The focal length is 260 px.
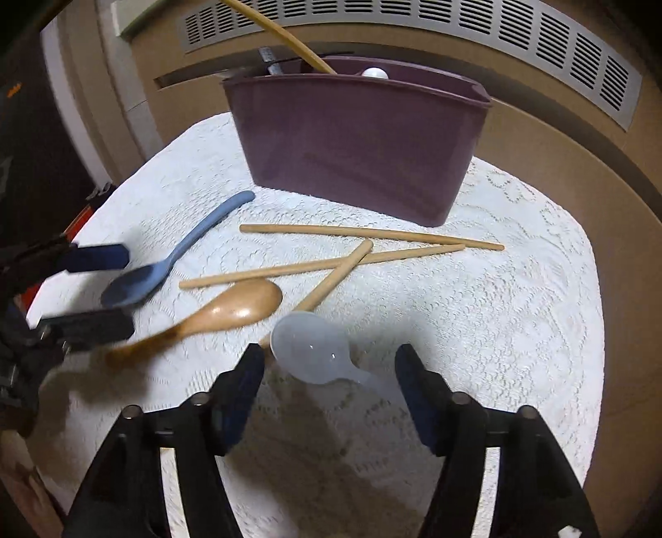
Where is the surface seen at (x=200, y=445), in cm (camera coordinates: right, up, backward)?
(-3.5, -4.5, -5.2)

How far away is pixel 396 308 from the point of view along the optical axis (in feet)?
0.475

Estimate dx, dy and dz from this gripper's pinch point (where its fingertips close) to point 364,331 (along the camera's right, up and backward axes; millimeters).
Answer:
(19, 9, -9)

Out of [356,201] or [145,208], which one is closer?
[356,201]

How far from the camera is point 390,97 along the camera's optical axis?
110 millimetres

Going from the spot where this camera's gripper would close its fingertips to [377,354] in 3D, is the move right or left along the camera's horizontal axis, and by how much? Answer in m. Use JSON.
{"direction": "right", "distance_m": 0.025}

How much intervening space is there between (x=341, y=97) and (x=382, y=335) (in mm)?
140

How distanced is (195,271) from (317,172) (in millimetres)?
116

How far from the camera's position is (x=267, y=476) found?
98 millimetres

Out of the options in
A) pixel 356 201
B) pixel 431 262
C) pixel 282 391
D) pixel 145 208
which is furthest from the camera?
pixel 145 208

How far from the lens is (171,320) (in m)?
0.145

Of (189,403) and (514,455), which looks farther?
(189,403)

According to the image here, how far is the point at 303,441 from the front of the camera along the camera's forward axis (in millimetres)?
108

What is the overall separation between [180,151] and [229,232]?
0.715 ft

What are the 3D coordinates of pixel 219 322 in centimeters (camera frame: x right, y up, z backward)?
(-6.5, -2.5, -14.0)

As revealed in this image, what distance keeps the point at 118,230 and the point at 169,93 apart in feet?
1.120

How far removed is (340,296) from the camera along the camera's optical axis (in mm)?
151

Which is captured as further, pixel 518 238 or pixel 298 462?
pixel 518 238

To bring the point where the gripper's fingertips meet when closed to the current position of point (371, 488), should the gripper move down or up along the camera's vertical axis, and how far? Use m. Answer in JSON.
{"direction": "down", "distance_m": 0.065}

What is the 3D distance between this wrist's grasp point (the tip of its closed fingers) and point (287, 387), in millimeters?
30

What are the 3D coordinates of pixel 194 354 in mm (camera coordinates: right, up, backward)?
(-80, -44, -133)

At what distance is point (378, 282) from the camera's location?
0.155 meters

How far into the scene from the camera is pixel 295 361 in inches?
4.95

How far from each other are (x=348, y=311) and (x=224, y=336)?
0.245ft

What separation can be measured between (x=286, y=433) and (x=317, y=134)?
179mm

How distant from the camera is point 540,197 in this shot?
0.625 ft

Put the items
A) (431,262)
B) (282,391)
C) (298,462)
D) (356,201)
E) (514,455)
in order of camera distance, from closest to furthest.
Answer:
1. (514,455)
2. (298,462)
3. (282,391)
4. (431,262)
5. (356,201)
